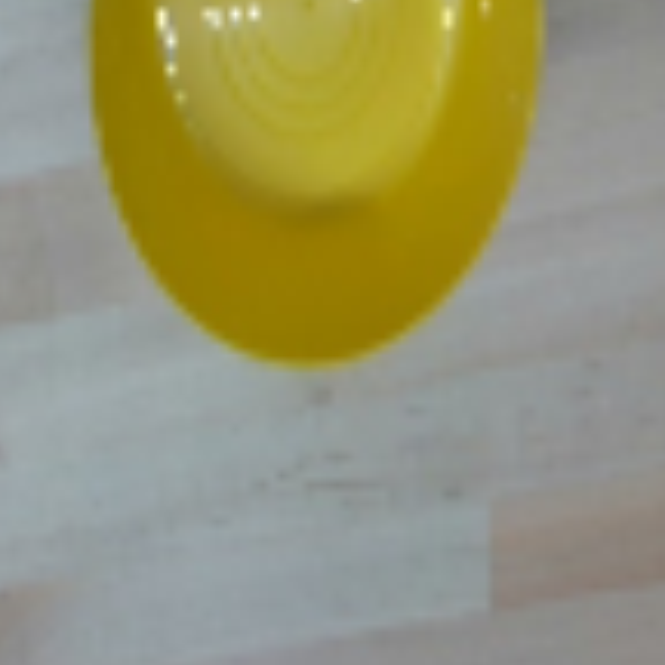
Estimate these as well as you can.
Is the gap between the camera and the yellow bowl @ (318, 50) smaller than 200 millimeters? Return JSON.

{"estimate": false}

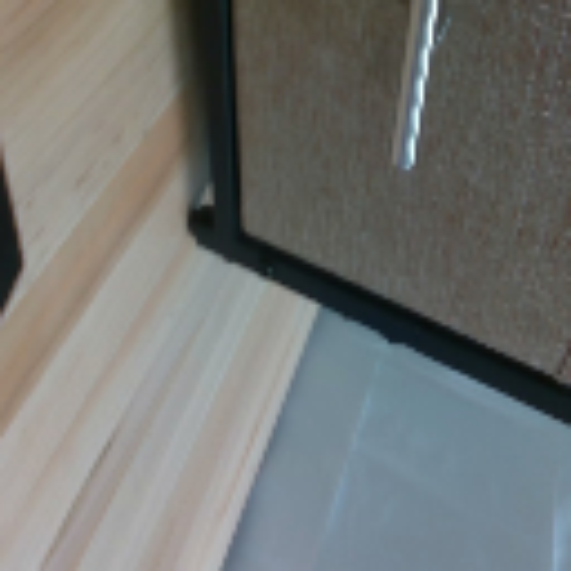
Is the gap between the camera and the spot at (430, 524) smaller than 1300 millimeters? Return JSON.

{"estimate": true}

